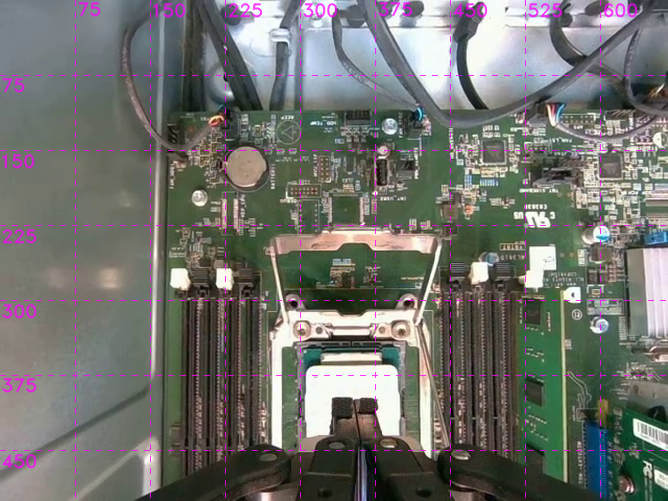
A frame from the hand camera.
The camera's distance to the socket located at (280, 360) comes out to 7.8 inches.
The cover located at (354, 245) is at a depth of 7.9 inches.
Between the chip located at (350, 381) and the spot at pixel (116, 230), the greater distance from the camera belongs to the chip located at (350, 381).
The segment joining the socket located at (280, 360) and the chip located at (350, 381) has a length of 1.4 inches.
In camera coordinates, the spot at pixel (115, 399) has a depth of 6.3 inches.
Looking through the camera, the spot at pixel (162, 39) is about 7.9 inches away.
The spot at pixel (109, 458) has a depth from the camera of 6.1 inches.
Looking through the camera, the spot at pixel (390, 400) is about 7.4 inches away.
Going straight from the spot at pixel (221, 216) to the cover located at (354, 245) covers 2.6 inches.
